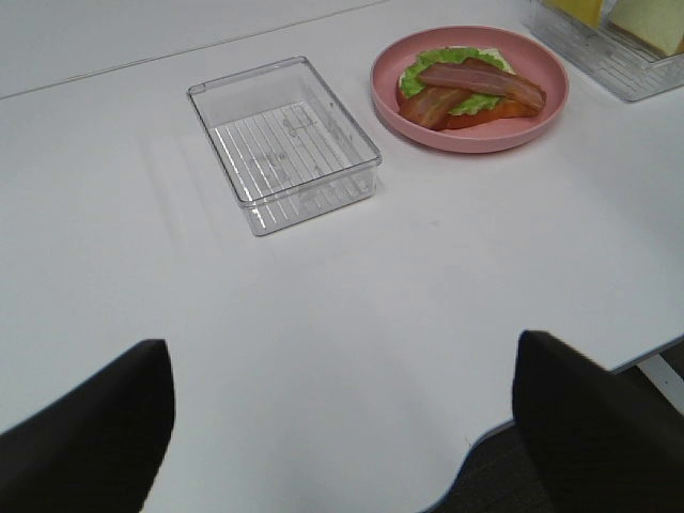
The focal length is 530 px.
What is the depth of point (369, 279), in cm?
43.3
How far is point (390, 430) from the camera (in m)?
0.352
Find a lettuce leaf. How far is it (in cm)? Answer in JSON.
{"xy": [412, 86], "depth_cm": 56.9}
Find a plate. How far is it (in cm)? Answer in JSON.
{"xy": [530, 59], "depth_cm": 60.0}
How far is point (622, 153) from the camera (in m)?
0.523
